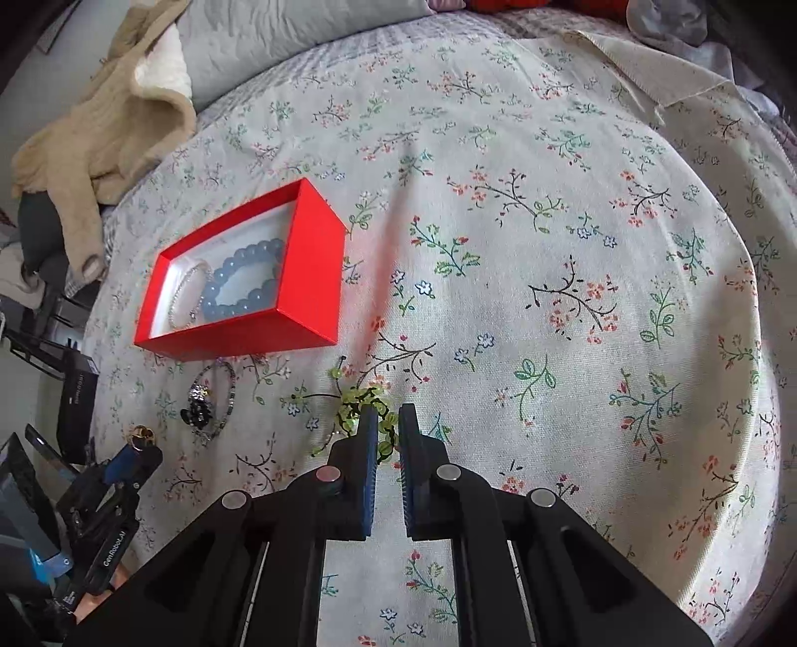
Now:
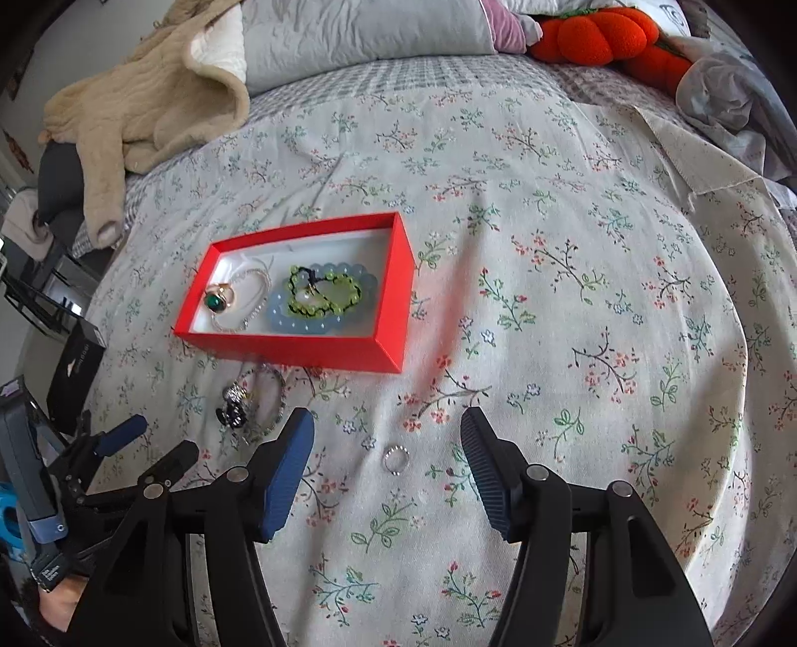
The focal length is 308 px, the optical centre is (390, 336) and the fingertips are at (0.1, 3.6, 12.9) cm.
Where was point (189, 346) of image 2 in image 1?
[159, 355]
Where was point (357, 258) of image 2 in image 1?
[277, 233]
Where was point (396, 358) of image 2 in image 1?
[321, 327]
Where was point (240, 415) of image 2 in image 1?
[203, 413]
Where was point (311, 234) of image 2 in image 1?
[237, 222]
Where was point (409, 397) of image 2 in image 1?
[347, 369]
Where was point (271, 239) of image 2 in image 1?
[206, 235]
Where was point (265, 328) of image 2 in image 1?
[201, 320]
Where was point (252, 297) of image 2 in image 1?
[197, 295]
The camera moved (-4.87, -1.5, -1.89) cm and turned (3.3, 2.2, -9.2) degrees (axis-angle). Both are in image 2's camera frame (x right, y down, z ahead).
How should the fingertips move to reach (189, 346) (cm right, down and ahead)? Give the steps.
Same point in image 1: (159, 355)
Lens distortion: too large to triangulate
Depth ≈ 26.9 cm
Right of the camera ≈ -20.7 cm
Down from the camera ≈ 1.0 cm
Offset = (right, down, depth) - fingertips = (-20.7, 1.0, 26.9) - (0.1, 3.6, 12.9) = (-20.8, -2.6, 14.0) cm
If I closed now, would that point be between the fingertips? no
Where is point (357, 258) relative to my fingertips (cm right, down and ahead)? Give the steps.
Same point in image 1: (277, 233)
Lens distortion: too large to triangulate
Depth ≈ 20.4 cm
Right of the camera ≈ -2.2 cm
Down from the camera ≈ -5.4 cm
Offset = (right, down, depth) - fingertips = (-2.2, -5.4, 20.4) - (0.1, 3.6, 12.9) = (-2.3, -9.0, 7.5) cm
If I closed now, would that point be between the fingertips? no
